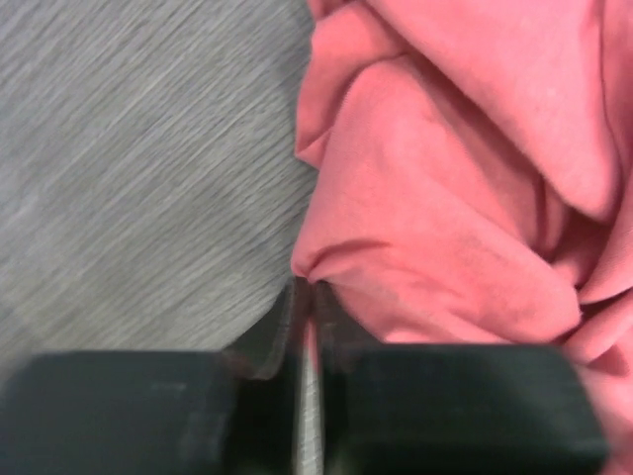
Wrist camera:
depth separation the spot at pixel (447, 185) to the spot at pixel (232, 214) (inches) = 1.2
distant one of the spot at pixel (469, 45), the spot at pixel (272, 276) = spot at pixel (272, 276)
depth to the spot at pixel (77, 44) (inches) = 5.9
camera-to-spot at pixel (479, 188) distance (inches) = 5.1
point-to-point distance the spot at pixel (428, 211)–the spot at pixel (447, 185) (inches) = 0.4
